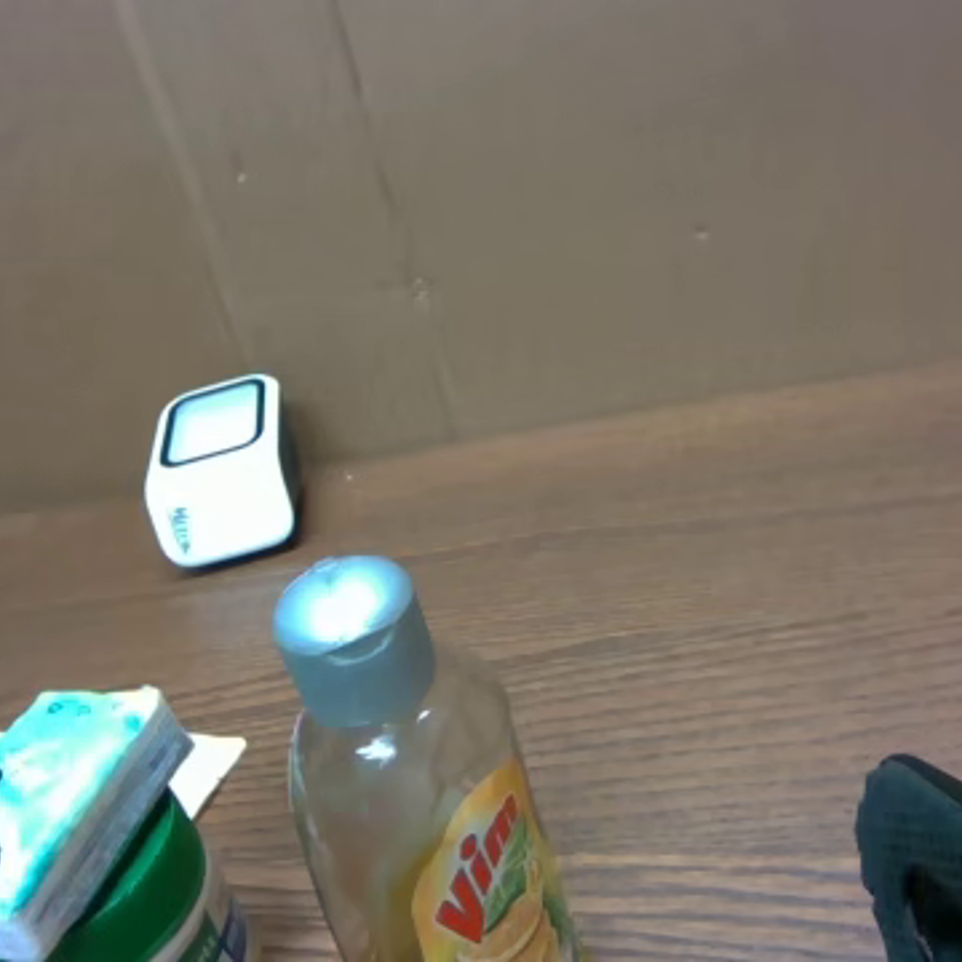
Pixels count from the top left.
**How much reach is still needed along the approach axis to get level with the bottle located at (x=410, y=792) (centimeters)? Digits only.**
6.9

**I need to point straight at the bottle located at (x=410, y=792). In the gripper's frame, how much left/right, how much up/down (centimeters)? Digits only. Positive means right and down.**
(-0.8, 6.7)

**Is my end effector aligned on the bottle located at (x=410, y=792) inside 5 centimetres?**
no

